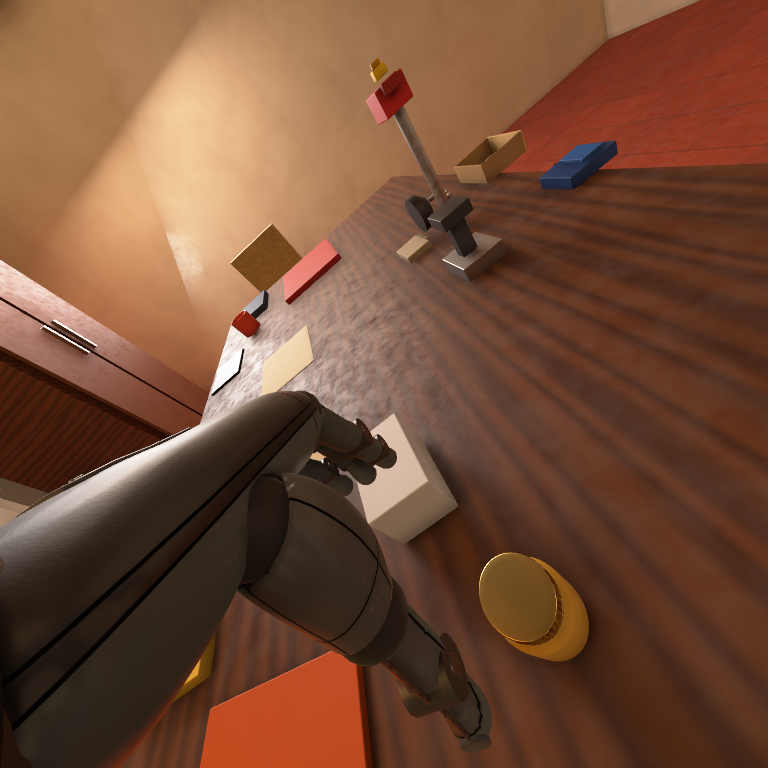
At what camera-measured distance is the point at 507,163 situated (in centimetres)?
94.4

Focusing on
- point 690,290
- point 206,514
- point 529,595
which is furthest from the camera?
point 690,290

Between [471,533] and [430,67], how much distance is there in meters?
4.33

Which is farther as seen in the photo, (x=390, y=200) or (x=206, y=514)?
(x=390, y=200)

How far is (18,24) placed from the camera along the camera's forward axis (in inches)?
91.39

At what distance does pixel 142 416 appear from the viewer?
2.48 metres

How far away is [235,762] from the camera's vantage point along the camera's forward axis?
0.36 metres

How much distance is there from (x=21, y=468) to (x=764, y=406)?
12.399ft

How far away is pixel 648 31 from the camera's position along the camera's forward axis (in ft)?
9.52

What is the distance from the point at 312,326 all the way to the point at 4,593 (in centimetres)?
111.2

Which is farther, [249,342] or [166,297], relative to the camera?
[166,297]

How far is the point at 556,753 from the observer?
0.779 feet

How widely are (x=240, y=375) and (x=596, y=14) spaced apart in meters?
5.14

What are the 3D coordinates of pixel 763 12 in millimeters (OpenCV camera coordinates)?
(2458, -2406, 2019)

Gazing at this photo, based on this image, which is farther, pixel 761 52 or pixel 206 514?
pixel 761 52

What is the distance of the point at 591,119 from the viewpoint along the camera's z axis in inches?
99.04

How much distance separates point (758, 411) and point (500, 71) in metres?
4.55

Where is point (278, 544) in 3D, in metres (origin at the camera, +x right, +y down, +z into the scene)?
(-0.026, 0.040, 0.078)

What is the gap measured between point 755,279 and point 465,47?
13.957ft

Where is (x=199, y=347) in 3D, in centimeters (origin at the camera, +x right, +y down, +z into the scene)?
(-231.3, -45.8, 390.9)

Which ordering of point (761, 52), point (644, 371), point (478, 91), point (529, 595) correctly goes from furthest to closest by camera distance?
point (478, 91)
point (761, 52)
point (644, 371)
point (529, 595)

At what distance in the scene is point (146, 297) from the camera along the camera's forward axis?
346.7cm

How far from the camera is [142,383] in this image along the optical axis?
2696 millimetres
